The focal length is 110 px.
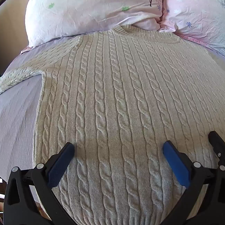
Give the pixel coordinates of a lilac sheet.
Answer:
[9,121]

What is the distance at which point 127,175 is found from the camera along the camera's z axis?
0.316ft

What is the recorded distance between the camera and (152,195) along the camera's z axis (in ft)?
0.271

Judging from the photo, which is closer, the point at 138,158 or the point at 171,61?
the point at 138,158

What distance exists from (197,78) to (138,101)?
0.146m

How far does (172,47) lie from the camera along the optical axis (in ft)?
0.697

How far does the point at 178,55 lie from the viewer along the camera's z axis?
0.639 ft

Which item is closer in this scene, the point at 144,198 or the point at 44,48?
the point at 144,198

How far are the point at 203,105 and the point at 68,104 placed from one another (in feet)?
0.684

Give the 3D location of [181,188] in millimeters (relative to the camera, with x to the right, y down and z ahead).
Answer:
(78, 89, 80)

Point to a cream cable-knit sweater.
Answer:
(115, 96)

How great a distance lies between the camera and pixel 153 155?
104 millimetres

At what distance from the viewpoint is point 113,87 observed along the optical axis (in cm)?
15.1

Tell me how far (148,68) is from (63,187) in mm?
215

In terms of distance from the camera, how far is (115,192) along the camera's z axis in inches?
3.45

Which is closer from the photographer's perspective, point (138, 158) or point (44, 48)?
point (138, 158)

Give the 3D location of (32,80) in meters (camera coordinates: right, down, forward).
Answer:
(-0.185, -0.073, 0.187)

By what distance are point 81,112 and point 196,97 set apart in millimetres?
180

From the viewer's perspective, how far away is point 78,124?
0.415ft
